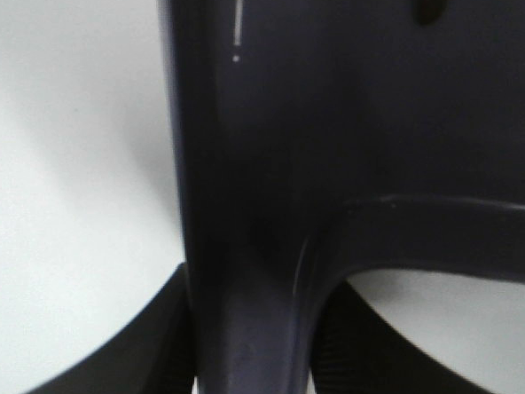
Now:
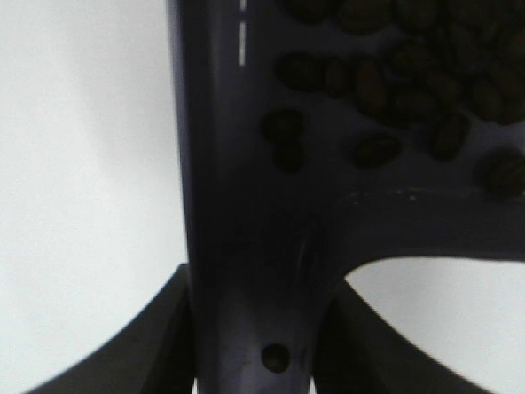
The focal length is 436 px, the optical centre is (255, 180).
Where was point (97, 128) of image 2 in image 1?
[56, 217]
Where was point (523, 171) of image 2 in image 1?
out of view
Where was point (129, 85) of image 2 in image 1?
[69, 164]
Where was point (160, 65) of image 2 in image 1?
[91, 134]
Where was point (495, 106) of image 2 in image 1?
out of view
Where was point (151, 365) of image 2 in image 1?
on the gripper
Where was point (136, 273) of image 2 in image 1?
hidden
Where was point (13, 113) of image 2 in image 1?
out of view
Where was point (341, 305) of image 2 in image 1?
on the gripper
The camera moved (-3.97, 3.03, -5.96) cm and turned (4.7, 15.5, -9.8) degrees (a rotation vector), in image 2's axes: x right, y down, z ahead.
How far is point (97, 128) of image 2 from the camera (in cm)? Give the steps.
Match in image 1: (56, 217)
Lens distortion: small
Without the rotation = (56, 217) rotated by (-4.7, -15.5, 9.8) degrees = (-121, 211)
Shift in x = -121 - 97 = -218 px
Pixels from centre = -121 - 255 = -376 px
Depth = (focal length * move right - pixels from centre * move ahead) / shift = (436 * (-3.97) - (-376) * (-5.96)) / (-218) = (-1730.92 - 2240.96) / (-218) = -3971.88 / (-218) = 18.2 cm
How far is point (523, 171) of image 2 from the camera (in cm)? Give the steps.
Match in image 1: out of view, so can't triangulate
Depth ≈ 12.6 cm
